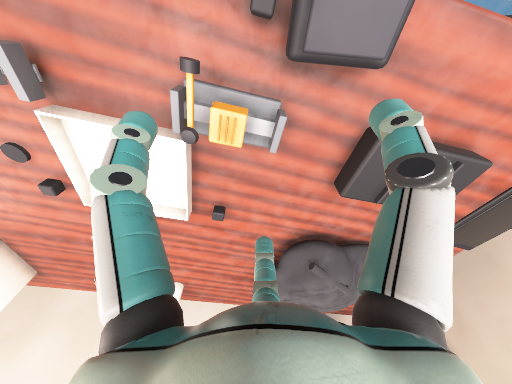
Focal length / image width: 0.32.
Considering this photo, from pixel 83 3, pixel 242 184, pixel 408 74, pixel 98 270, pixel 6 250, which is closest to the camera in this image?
pixel 98 270

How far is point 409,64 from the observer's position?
260 millimetres

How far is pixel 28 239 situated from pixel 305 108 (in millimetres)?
843

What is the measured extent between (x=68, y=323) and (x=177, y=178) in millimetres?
1155

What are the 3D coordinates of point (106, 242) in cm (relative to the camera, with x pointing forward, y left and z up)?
(5.2, 4.3, -1.5)

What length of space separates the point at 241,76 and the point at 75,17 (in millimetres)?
219

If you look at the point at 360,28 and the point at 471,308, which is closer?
the point at 360,28

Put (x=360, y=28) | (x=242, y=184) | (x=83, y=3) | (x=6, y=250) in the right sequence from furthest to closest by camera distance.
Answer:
(x=6, y=250) > (x=242, y=184) > (x=83, y=3) > (x=360, y=28)

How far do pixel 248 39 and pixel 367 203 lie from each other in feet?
1.336

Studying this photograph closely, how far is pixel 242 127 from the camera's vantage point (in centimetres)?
25.4

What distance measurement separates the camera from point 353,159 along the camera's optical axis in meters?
0.334

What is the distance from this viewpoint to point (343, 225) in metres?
0.485

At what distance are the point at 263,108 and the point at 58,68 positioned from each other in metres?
0.307

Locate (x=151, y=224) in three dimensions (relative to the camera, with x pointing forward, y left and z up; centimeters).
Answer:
(6.3, 3.6, -1.1)

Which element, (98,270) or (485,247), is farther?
(485,247)

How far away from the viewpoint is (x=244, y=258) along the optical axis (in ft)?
1.950

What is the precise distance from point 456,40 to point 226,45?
1.012ft

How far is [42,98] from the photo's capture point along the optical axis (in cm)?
27.3

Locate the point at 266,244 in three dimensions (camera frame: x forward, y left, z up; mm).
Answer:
(175, -10, -51)

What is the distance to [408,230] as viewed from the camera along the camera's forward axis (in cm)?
5.1

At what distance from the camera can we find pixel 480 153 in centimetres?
34.7

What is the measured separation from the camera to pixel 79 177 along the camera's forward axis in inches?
14.64

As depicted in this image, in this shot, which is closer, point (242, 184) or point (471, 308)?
point (242, 184)
